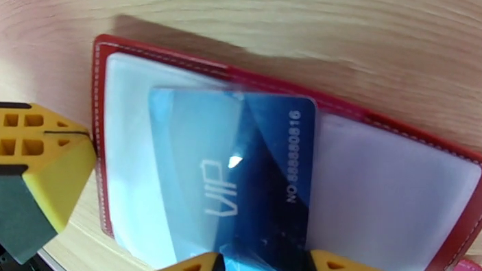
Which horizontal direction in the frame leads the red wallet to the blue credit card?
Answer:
Left
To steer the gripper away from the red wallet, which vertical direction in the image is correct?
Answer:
Down
